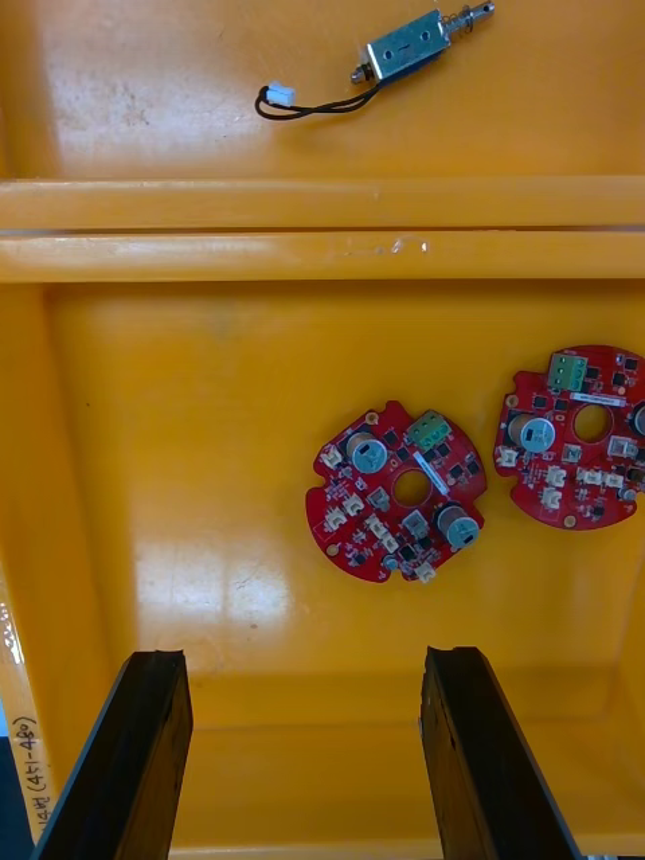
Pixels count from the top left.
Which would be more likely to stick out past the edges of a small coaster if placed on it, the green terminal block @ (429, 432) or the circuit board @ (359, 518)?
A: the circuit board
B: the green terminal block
A: the circuit board
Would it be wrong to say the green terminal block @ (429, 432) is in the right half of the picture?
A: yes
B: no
B: no
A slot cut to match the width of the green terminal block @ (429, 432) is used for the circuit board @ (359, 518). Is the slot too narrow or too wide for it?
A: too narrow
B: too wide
A: too narrow
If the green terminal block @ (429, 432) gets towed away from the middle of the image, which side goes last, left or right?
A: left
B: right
A: left
